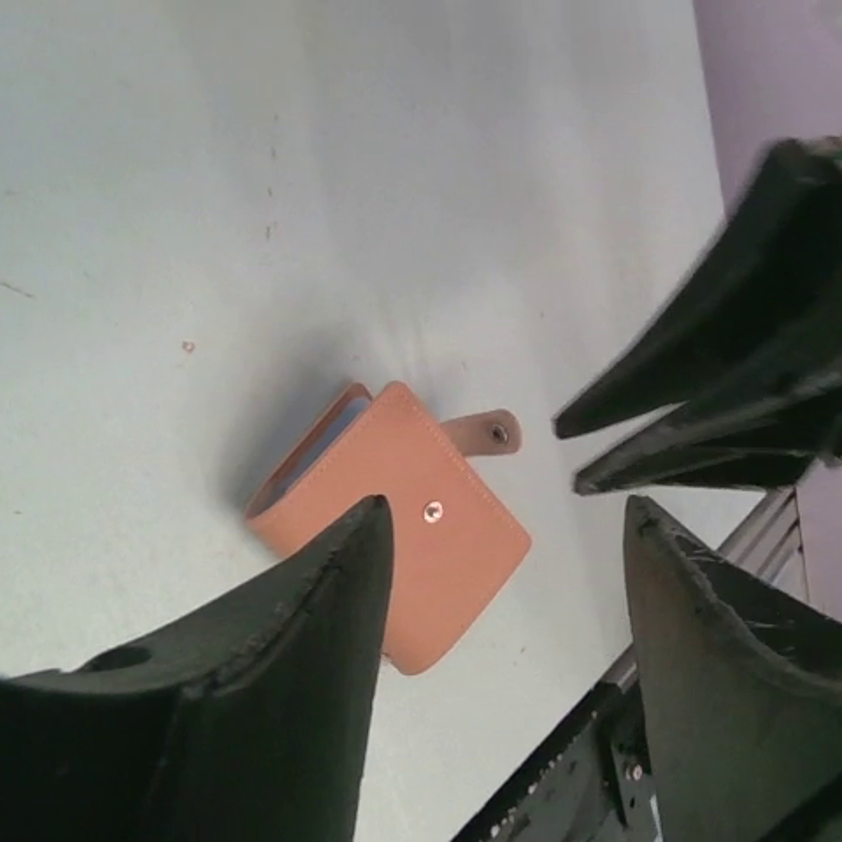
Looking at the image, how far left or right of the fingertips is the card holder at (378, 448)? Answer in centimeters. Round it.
5 centimeters to the left.

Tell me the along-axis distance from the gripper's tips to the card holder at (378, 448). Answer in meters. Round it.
Approximately 0.09 meters.

